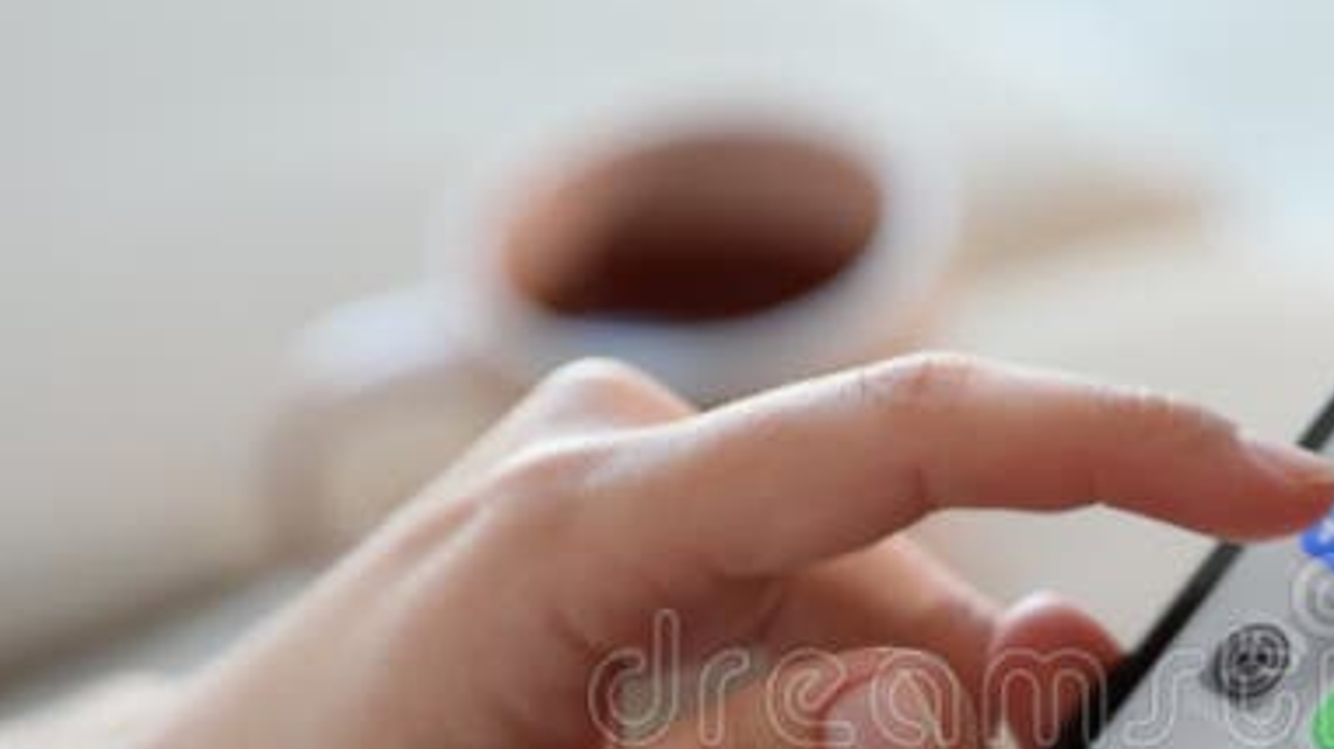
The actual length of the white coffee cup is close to 9 cm.
